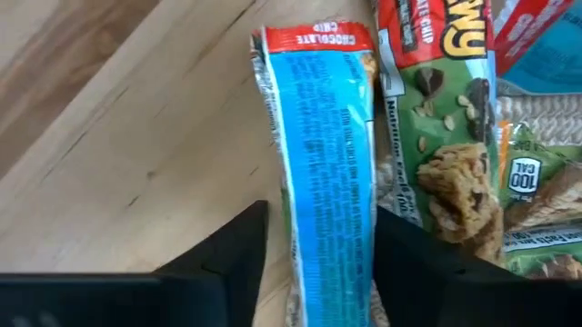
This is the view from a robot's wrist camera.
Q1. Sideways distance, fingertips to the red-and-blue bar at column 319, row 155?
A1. left by 0.4 centimeters

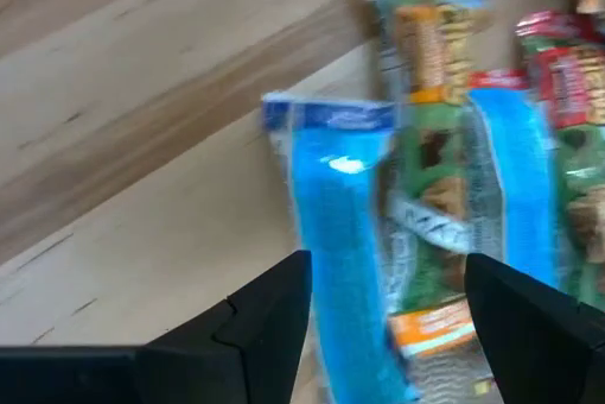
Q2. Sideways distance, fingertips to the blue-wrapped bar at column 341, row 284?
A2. left by 1.7 centimeters

